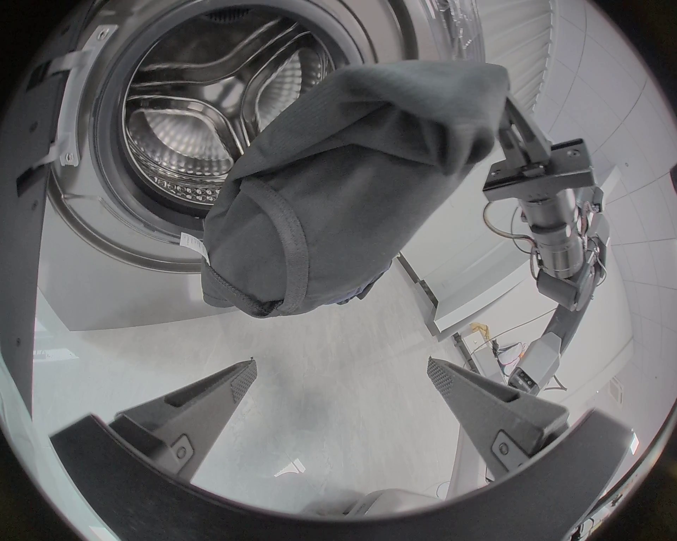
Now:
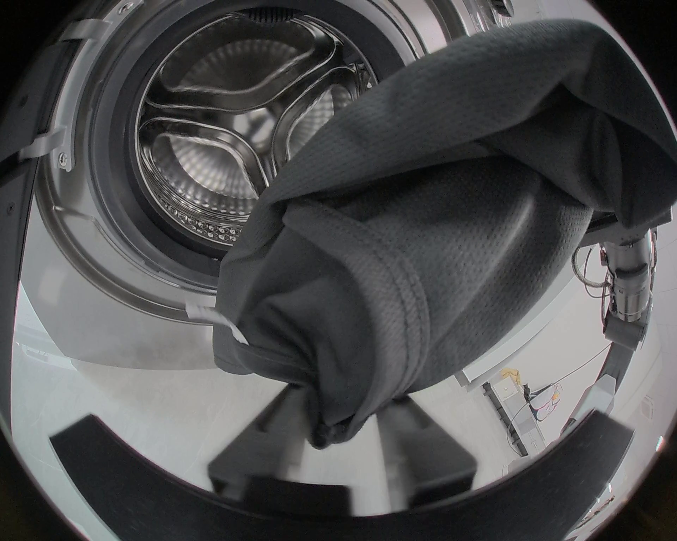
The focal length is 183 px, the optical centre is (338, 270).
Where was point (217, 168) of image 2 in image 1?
[190, 133]
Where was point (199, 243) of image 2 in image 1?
[181, 205]
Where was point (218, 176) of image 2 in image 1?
[192, 141]
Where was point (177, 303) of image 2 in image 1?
[168, 257]
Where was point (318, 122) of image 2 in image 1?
[286, 83]
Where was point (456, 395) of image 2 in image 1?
[428, 343]
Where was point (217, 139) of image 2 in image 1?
[187, 108]
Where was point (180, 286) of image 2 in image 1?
[171, 242]
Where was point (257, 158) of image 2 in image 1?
[227, 122]
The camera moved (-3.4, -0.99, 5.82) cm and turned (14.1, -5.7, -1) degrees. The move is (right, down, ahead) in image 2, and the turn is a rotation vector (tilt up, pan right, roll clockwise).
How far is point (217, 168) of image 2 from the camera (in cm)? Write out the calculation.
In image 1: (190, 133)
Lens distortion: too large to triangulate
Depth by eye ≈ 32.3 cm
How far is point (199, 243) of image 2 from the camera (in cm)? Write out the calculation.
In image 1: (181, 205)
Lens distortion: too large to triangulate
Depth by eye ≈ 20.4 cm
